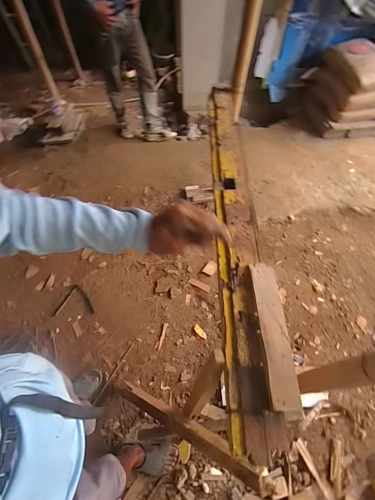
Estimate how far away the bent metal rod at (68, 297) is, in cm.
146.7
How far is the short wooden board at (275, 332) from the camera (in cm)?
58.8
